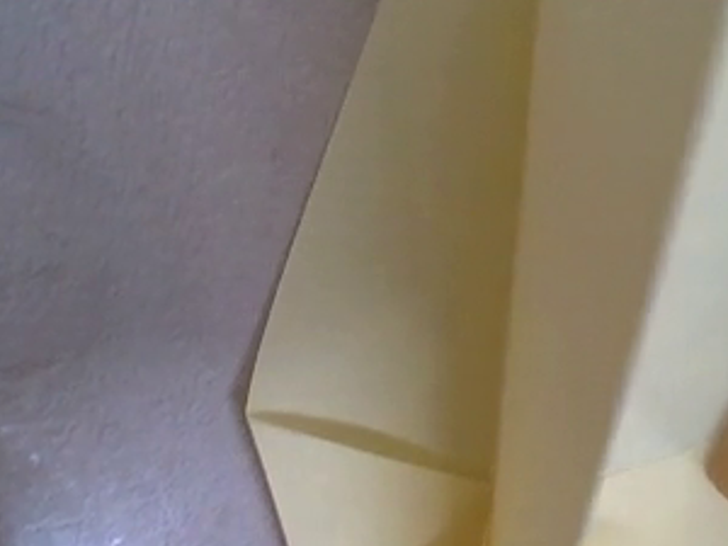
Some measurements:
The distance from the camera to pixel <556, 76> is 0.133 metres.
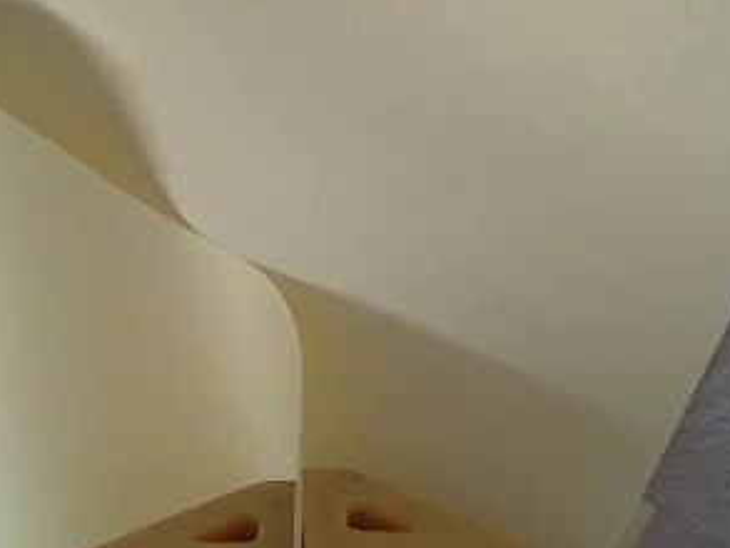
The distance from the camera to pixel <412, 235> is 0.097 metres.
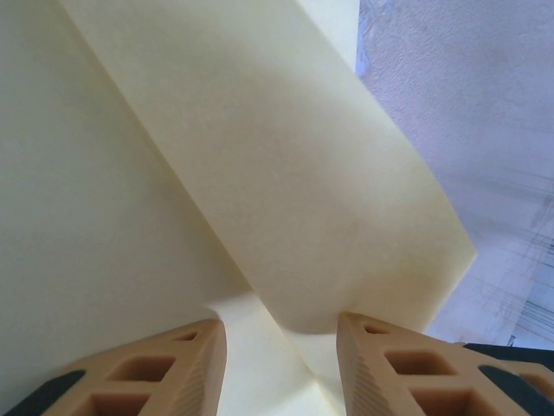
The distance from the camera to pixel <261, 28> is 0.071 metres.
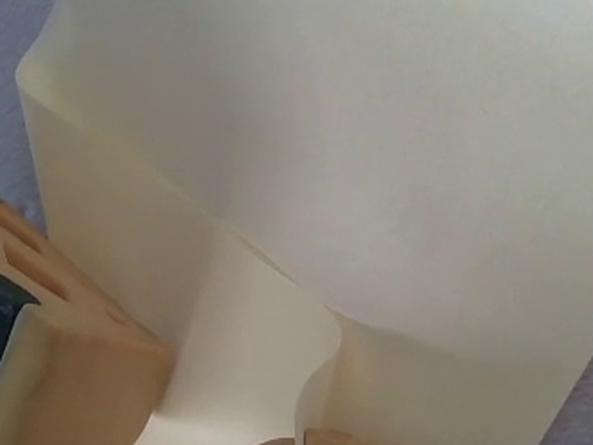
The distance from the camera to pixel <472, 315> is 0.086 metres.
